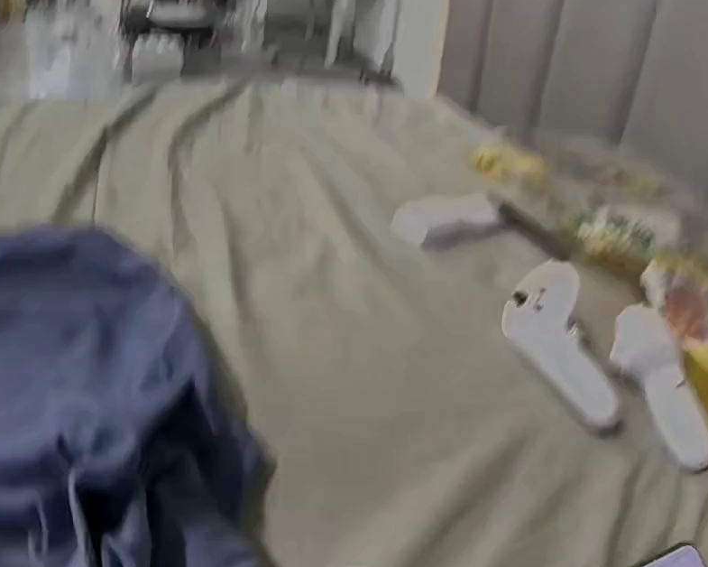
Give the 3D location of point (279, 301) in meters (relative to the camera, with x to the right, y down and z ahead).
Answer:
(-0.053, 0.012, 0.361)

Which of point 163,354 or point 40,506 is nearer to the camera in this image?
point 40,506

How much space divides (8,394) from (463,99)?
0.880 meters

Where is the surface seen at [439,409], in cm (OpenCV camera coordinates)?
(5.5, 7.4, 30.9)

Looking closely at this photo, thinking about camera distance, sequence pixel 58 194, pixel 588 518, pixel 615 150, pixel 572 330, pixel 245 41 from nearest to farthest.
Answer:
pixel 588 518 → pixel 572 330 → pixel 58 194 → pixel 615 150 → pixel 245 41

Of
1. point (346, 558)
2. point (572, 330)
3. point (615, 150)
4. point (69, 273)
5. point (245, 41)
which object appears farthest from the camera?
point (245, 41)

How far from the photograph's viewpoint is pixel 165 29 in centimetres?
336.3

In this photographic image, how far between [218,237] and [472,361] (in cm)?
22.2

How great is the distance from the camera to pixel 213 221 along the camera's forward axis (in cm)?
43.5

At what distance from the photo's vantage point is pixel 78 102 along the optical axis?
70.1 centimetres

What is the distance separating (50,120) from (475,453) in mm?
678

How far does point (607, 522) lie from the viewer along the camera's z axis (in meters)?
0.264

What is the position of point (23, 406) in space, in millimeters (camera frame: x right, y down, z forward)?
(-176, 65, 230)

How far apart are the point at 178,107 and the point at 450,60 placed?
52.5 centimetres

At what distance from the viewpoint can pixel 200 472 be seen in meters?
0.224

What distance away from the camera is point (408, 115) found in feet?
2.786

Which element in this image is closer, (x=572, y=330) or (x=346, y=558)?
(x=346, y=558)

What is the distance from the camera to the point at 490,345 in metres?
0.374

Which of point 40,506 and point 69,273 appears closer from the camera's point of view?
point 40,506

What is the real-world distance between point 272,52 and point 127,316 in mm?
3858

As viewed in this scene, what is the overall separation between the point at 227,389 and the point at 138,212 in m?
0.227

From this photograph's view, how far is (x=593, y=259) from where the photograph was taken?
52.4 centimetres

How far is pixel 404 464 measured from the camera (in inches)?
10.55
